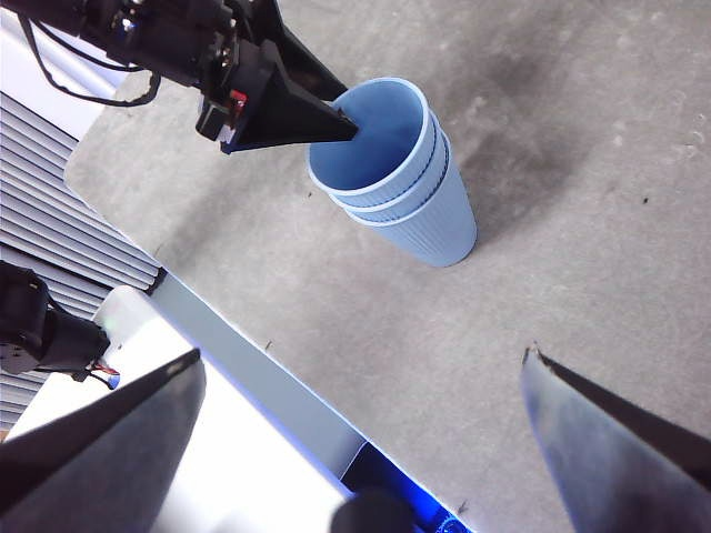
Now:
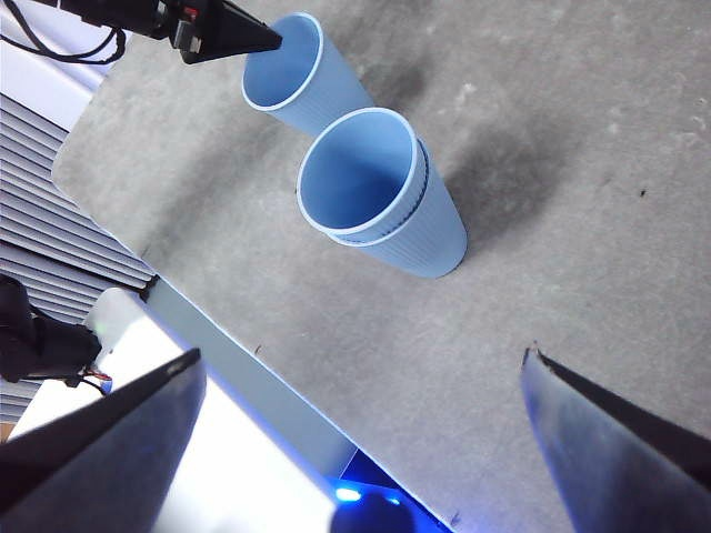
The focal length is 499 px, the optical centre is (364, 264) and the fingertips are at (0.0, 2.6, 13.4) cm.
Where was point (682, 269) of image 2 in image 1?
[683, 271]
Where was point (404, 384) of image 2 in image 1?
[414, 379]
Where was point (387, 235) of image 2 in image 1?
[402, 218]
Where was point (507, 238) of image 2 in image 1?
[515, 241]
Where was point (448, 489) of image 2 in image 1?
[455, 479]
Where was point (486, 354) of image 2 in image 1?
[494, 350]
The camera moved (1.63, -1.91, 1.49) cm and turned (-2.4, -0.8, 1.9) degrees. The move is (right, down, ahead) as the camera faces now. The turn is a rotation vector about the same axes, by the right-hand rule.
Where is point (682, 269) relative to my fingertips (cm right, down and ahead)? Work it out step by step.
In image 1: (683, 271)
Lens distortion: small
With the camera's turn undone = (683, 271) rotated by (2.4, 0.8, -1.9) degrees = (693, 239)
Parallax in y = 239 - 269 = -30 px
Pixels from centre = 239 - 264 = -25 px
Depth = (focal length × move down - pixels from centre × move ahead) / parallax = (499 × (-1.91) - (-25) × 1.49) / (-30) = (-953.09 - (-37.25)) / (-30) = -915.84 / (-30) = 30.5 cm
Right of the camera = (x - centre x) × depth / focal length = (682 - 364) × 30.5 / 499 = 19.4 cm
Down from the camera = (y - centre y) × depth / focal length = (269 - 264) × 30.5 / 499 = 0.3 cm
From the fingertips = (right, down, depth) - fingertips = (19.4, 0.3, 30.5) - (0.0, 2.6, 13.4) = (19.4, -2.3, 17.1) cm
Between the fingers? no
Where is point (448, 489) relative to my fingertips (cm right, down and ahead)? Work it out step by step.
In image 1: (455, 479)
Lens distortion: small
With the camera's turn undone = (455, 479) rotated by (2.4, 0.8, -1.9) degrees = (467, 452)
Parallax in y = 452 - 489 = -37 px
Pixels from centre = 452 - 264 = 188 px
Depth = (focal length × move down - pixels from centre × move ahead) / parallax = (499 × (-1.91) - 188 × 1.49) / (-37) = (-953.09 - 280.12) / (-37) = -1233.21 / (-37) = 33.3 cm
Right of the camera ≈ 5.5 cm
Down from the camera ≈ 14.8 cm
From the fingertips = (right, down, depth) - fingertips = (5.5, 14.8, 33.3) - (0.0, 2.6, 13.4) = (5.5, 12.2, 19.9) cm
Between the fingers? no
